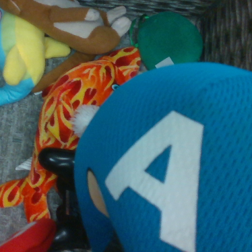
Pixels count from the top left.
The estimated width of the green disc seen at (165, 36) is 10.0 centimetres.
